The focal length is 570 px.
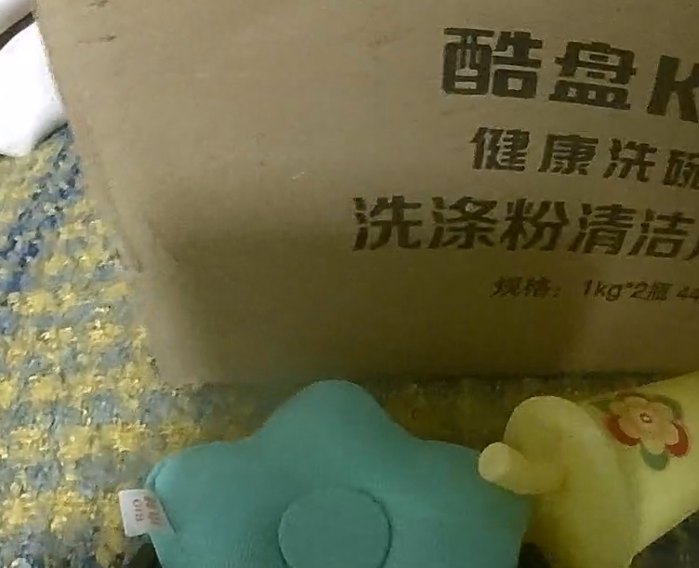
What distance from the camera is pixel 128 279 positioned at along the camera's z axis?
12.4 cm

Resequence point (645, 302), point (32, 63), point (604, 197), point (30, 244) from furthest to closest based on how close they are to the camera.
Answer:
point (32, 63) > point (30, 244) > point (645, 302) > point (604, 197)

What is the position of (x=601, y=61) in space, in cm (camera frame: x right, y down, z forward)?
(4.2, -4.0, 8.7)

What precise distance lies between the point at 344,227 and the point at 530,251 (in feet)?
0.128

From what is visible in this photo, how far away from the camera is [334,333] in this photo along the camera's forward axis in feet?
0.445

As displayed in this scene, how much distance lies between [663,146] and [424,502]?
83mm

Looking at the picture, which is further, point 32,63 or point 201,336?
point 32,63

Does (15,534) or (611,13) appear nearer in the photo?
(611,13)

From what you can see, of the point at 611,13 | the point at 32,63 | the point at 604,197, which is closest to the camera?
the point at 611,13

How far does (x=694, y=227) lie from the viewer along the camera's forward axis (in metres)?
0.110

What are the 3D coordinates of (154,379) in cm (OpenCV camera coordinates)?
(-5.6, 2.6, 15.7)

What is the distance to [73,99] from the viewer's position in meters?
0.092

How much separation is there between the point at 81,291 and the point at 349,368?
0.352 feet

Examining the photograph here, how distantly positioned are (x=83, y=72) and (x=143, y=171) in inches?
0.91

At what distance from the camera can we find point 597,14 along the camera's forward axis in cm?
8.1

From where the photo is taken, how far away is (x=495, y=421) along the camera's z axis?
142 mm

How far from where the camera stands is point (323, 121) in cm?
9.7

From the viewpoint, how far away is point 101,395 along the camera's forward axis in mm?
154

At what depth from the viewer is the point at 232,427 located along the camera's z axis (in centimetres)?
14.4

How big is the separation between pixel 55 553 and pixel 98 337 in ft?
0.239

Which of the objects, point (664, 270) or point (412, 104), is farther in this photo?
point (664, 270)

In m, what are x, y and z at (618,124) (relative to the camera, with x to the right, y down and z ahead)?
(0.049, -0.031, 0.095)
